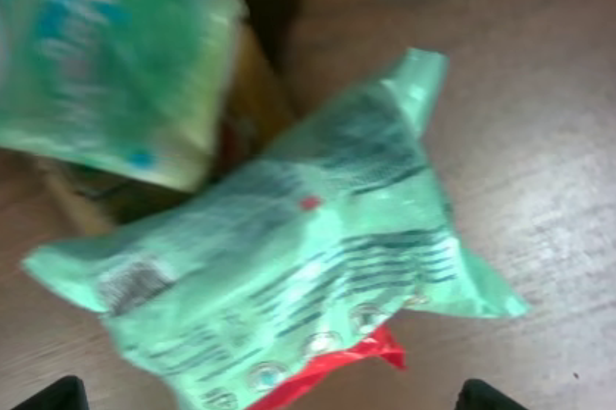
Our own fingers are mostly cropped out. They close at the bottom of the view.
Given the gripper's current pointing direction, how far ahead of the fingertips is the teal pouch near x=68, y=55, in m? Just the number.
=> 0.042
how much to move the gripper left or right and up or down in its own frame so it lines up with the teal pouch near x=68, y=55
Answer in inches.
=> left by 1.8; up by 2.5
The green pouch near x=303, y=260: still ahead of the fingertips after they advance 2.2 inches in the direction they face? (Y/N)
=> N
